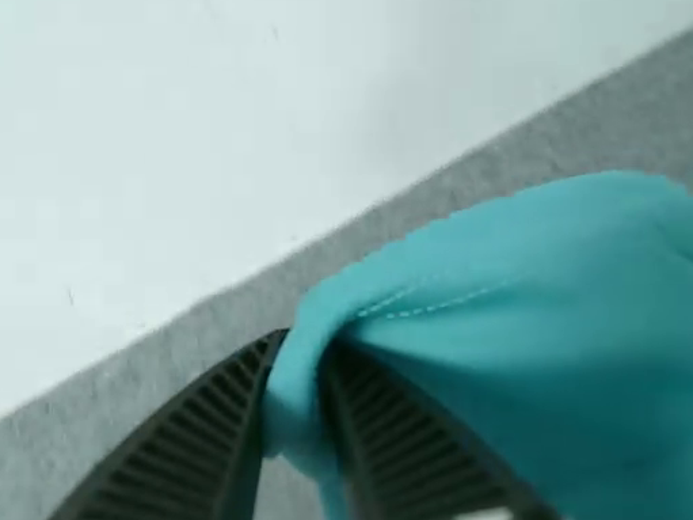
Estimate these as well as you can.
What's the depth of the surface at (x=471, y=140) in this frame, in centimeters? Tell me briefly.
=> The depth of the surface at (x=471, y=140) is 37.8cm.
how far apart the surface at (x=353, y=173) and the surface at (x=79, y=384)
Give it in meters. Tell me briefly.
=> As the crow flies, the surface at (x=353, y=173) to the surface at (x=79, y=384) is 0.226m.
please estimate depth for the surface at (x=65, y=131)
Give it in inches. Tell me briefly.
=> In this image, the depth of the surface at (x=65, y=131) is roughly 11.9in.
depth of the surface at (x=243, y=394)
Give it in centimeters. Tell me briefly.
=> The depth of the surface at (x=243, y=394) is 10.9cm.
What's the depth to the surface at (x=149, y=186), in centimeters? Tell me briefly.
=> The range from the camera to the surface at (x=149, y=186) is 33.4cm.
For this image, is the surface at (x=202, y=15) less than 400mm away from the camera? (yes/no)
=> Yes.
